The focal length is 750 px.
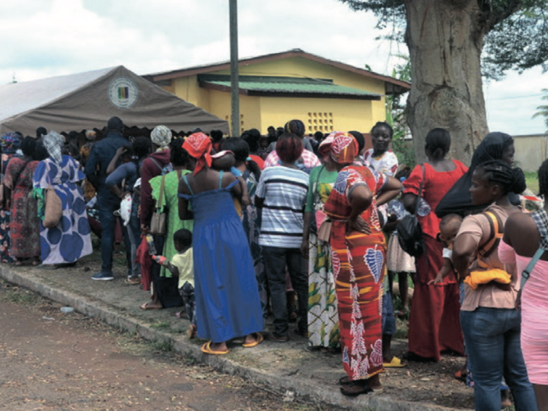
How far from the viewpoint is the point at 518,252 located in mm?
3476

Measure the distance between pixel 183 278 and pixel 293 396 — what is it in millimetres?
1842

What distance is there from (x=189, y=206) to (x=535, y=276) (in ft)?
12.0

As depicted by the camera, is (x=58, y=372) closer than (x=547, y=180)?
No

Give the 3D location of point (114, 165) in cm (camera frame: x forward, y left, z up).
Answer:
(942, 200, 51)

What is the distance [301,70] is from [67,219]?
46.1ft

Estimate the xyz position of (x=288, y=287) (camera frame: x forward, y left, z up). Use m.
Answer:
(7.33, -0.14, -0.80)

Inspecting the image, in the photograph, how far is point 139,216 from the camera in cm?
813

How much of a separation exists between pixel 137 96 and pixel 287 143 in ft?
22.0

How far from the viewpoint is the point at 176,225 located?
723 cm

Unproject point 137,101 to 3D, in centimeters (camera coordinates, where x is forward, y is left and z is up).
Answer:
(1236, 225, 172)

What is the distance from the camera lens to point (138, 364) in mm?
6504

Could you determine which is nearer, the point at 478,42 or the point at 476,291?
the point at 476,291

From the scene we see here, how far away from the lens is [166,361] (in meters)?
6.55

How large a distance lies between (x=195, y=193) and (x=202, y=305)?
95 centimetres

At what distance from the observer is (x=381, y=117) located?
24.5 metres

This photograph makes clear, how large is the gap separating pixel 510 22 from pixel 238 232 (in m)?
8.11

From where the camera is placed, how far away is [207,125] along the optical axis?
12.8m

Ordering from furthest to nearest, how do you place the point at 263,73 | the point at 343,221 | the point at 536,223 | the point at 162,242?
the point at 263,73, the point at 162,242, the point at 343,221, the point at 536,223

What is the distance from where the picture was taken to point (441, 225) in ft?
14.6

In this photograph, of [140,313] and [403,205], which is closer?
[403,205]

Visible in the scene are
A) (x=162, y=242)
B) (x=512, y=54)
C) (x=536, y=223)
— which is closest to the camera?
(x=536, y=223)

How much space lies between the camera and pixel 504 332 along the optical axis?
12.7 ft
